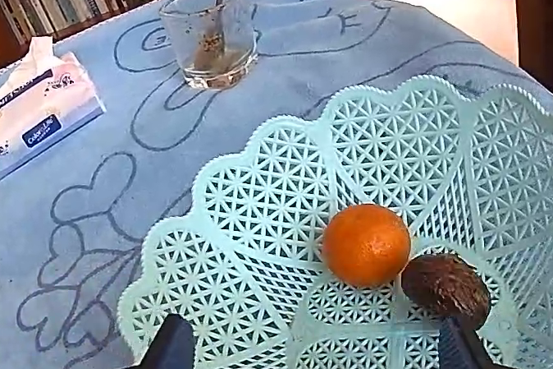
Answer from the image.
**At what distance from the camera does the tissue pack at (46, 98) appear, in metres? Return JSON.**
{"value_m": 0.403}

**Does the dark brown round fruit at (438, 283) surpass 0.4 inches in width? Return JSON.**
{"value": true}

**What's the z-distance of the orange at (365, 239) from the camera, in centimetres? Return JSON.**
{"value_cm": 21.5}

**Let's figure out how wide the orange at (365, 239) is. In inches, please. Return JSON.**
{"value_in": 1.5}

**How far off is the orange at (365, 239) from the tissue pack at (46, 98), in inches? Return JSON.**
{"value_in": 13.3}

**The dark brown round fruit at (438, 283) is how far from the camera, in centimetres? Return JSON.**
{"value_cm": 19.3}

